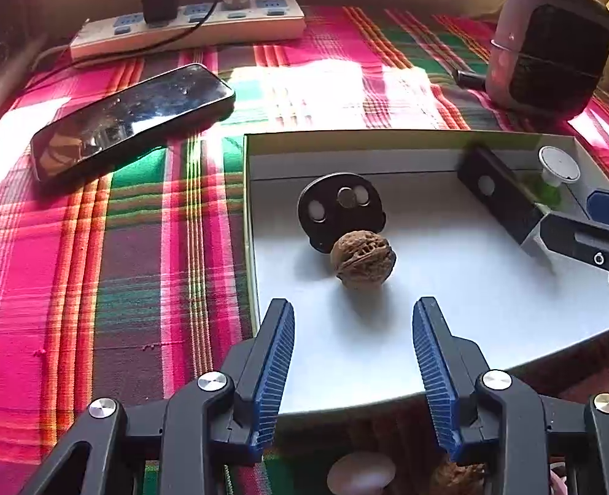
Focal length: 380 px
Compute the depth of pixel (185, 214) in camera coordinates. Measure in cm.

Close to 20.9 cm.

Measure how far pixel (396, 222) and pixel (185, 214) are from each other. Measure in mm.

Around 121 mm.

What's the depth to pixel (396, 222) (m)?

Roughly 0.210 m.

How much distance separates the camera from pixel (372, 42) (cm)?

The depth is 36.6 cm.

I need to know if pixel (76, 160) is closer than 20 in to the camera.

Yes.

